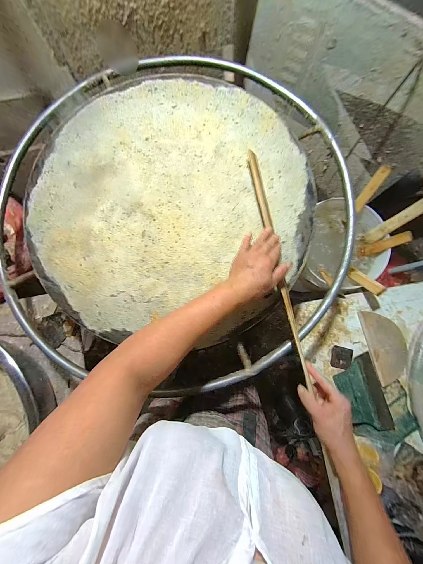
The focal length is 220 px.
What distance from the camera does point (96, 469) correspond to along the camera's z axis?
7.37 inches

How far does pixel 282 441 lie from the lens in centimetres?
117.7

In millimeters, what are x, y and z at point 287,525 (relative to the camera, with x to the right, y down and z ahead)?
(75, 239, 214)

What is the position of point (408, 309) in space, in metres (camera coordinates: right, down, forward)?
(0.600, 0.083, 0.662)

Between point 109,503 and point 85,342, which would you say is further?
point 85,342

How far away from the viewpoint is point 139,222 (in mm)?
478

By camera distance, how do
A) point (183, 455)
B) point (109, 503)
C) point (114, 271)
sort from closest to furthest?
point (109, 503), point (183, 455), point (114, 271)

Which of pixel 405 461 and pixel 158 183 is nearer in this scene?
pixel 158 183

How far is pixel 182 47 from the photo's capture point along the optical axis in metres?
0.65

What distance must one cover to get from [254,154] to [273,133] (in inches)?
3.12

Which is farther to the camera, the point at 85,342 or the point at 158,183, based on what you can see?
the point at 85,342

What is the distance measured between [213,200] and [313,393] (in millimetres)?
434

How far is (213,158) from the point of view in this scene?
0.50 metres

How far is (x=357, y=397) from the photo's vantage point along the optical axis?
23.97 inches

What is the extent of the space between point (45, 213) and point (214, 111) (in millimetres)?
454

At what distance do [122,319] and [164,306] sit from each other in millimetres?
92

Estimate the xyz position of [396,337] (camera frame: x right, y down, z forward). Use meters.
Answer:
(0.539, 0.161, 0.634)

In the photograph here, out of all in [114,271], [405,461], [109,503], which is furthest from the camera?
[405,461]

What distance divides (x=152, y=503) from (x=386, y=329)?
720 mm

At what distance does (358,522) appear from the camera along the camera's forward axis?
0.30 m

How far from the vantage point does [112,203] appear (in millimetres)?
482

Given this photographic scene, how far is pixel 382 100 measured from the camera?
573 millimetres

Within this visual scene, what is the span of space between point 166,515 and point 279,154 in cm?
60.9
